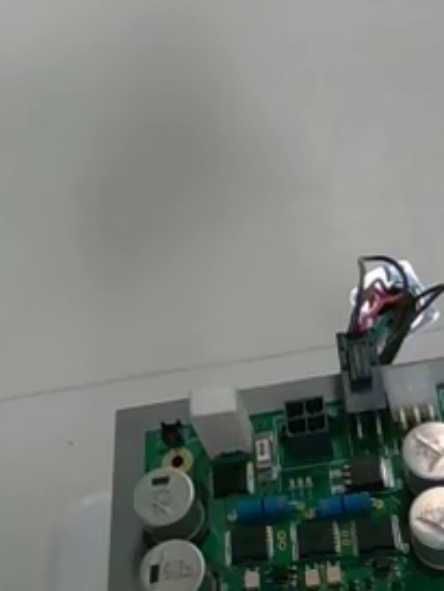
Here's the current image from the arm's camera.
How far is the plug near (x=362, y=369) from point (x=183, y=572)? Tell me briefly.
Looks like 8 centimetres.
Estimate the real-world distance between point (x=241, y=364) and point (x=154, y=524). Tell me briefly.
Somewhere around 23 centimetres.
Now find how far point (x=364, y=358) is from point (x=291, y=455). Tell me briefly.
Close to 4 centimetres.
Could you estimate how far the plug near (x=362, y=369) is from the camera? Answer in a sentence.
I'd say 25 centimetres.
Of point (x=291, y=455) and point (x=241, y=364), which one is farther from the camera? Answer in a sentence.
The more distant is point (x=241, y=364).
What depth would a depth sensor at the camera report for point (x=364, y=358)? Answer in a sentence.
I'd estimate 26 centimetres.
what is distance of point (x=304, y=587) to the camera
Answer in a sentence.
That's 23 centimetres.
